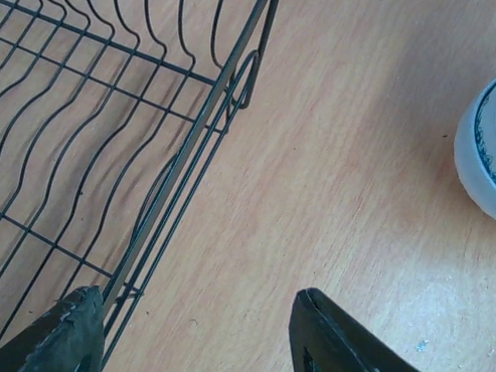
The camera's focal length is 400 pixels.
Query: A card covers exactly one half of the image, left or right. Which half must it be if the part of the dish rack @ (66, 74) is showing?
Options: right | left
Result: right
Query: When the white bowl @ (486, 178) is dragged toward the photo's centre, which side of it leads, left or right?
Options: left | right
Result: left
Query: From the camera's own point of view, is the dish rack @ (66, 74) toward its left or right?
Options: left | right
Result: left
